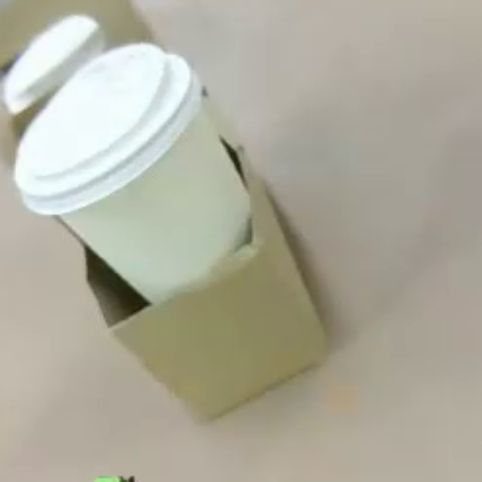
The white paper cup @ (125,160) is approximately 73 mm in width.
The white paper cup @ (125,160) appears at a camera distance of 261 mm.
